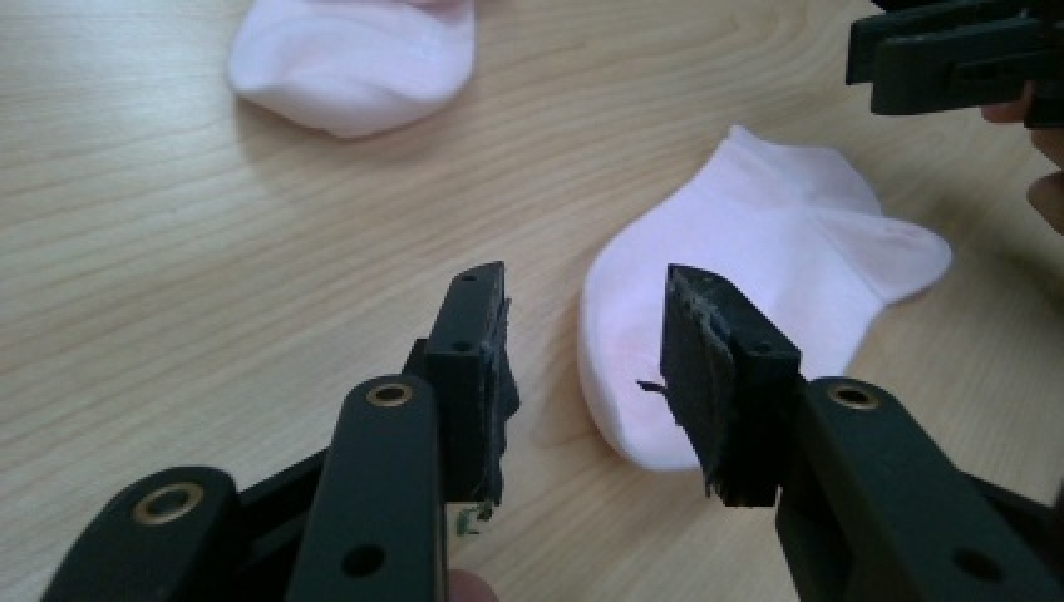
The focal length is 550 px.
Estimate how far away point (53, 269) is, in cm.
11.5
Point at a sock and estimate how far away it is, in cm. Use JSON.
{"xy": [322, 63], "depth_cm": 17.5}
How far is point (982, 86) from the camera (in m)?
0.171
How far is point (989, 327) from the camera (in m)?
0.213
